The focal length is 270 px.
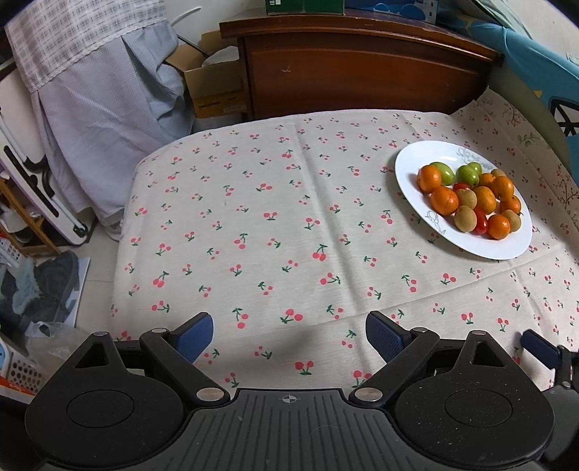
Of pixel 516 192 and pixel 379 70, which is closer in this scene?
pixel 516 192

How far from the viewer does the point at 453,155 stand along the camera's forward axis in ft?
1.057

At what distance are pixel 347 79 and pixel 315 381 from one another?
438 mm

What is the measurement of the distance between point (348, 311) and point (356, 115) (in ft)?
1.061

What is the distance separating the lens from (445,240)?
0.251 m

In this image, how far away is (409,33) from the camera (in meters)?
0.287

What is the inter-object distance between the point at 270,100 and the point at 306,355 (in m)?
0.406

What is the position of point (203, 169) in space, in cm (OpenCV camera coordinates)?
(-11.3, -10.4, 32.5)

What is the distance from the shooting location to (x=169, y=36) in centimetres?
44.1

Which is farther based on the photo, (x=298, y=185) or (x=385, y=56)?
(x=385, y=56)

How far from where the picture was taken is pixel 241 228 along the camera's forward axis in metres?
0.267

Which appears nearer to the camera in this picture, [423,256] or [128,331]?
[128,331]

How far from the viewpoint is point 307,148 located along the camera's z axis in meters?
0.337

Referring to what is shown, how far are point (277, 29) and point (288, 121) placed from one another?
0.492ft

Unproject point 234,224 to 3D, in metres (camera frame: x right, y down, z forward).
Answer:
(-0.057, -0.026, 0.271)

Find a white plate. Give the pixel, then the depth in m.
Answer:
[409, 170], 0.297 m

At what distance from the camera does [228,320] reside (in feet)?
0.704

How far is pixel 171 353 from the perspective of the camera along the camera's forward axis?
0.256 ft
